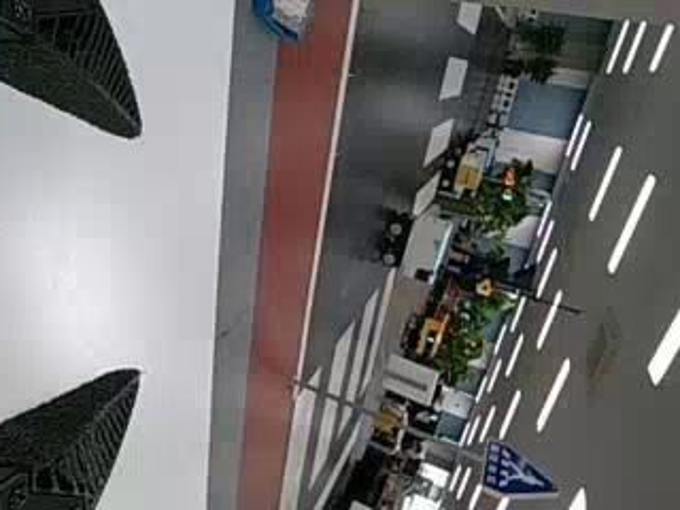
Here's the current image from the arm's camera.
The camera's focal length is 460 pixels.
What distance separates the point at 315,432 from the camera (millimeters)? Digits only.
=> 5142
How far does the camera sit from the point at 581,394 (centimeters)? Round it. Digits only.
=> 566
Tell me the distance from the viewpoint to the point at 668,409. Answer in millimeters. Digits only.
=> 3502
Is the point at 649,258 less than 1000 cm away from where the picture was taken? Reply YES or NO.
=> YES.
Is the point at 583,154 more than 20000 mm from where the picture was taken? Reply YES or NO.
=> NO.
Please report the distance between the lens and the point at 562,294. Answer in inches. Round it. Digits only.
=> 333
